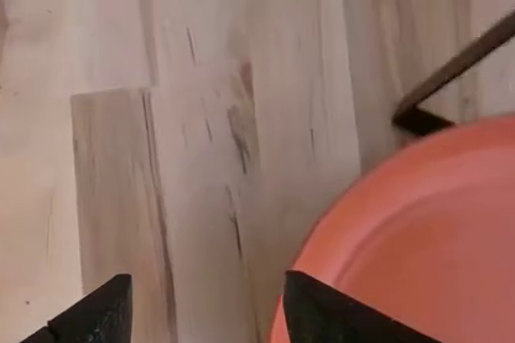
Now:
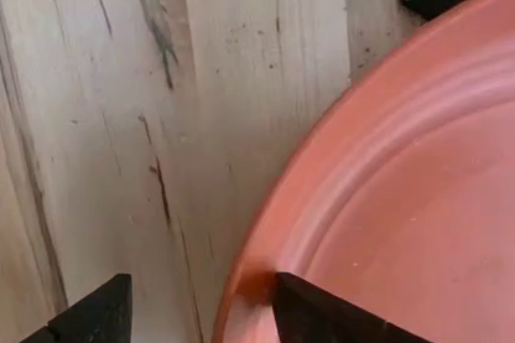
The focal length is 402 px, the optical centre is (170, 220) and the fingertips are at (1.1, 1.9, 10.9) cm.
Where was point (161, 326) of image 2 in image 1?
[236, 340]
